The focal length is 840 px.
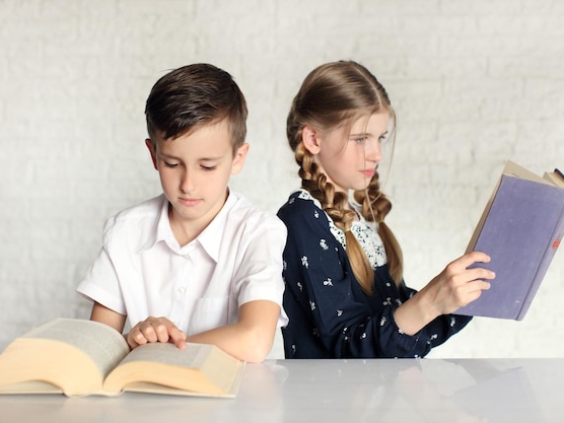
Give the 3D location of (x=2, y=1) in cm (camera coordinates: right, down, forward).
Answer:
(-103, -77, 306)

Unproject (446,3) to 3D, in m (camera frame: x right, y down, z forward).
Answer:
(0.59, -0.74, 2.98)

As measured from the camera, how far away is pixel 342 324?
1734 mm

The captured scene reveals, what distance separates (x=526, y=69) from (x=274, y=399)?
225cm

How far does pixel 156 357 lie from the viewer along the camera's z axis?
113 cm

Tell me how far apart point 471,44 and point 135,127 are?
1.24 m

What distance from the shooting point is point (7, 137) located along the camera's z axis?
3077 millimetres

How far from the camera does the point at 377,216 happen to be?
2.09 metres

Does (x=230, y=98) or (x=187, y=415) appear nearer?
(x=187, y=415)

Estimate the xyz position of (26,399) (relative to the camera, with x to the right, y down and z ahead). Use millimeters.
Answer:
(-328, 241, 1071)

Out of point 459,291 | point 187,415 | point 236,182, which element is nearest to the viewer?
point 187,415

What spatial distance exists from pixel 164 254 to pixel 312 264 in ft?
1.01

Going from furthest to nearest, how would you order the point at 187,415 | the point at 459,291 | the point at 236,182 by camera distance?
the point at 236,182, the point at 459,291, the point at 187,415

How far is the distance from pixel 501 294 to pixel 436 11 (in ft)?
5.39

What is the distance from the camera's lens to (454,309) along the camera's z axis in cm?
160

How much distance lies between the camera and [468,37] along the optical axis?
300 cm

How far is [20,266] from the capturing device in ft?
10.2

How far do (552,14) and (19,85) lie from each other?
195 cm

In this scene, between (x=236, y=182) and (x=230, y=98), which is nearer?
(x=230, y=98)

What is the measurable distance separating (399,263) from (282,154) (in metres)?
1.07

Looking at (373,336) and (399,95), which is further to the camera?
(399,95)

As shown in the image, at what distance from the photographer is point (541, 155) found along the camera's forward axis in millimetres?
3033

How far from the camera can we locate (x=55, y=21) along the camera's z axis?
3.04m
